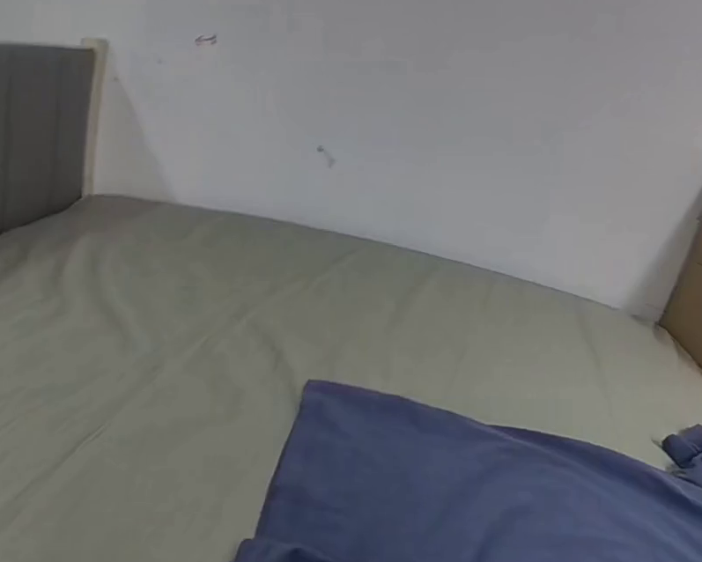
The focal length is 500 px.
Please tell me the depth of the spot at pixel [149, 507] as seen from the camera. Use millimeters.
312 mm

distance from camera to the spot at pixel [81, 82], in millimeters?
1027 mm

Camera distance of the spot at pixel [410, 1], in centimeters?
101.6 cm

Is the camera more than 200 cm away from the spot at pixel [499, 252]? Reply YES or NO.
NO

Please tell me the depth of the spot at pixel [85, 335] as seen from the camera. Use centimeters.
52.1 cm

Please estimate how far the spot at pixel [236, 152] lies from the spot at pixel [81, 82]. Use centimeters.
41.6 cm

